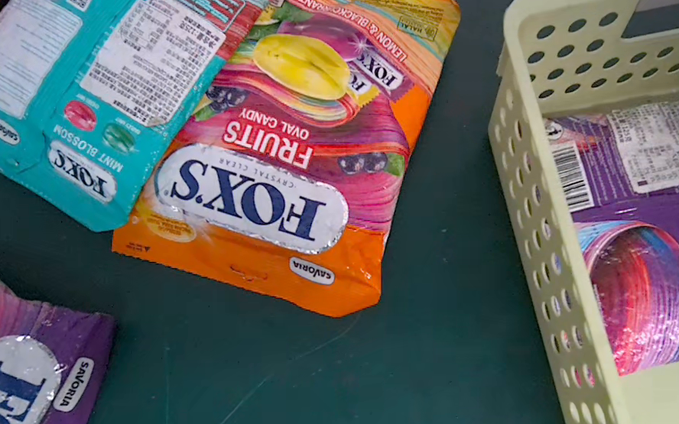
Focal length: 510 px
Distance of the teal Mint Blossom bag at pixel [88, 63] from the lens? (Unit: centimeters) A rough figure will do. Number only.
28
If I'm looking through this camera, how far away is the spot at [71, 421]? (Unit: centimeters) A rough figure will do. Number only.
24
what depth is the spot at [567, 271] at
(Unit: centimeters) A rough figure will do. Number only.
19
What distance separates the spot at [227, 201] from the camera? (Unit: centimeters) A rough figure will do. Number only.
26
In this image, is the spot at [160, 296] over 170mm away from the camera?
Yes.
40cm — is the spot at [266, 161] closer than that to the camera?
Yes.
